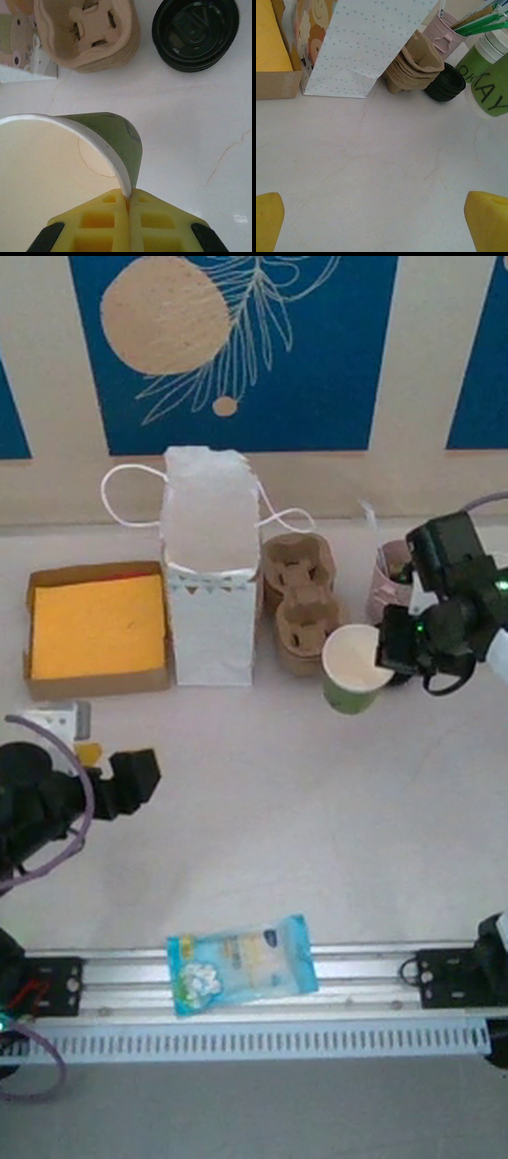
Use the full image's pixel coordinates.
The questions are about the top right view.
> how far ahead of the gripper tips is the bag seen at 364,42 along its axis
221 mm.
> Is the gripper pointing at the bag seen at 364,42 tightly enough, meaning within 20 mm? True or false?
False.
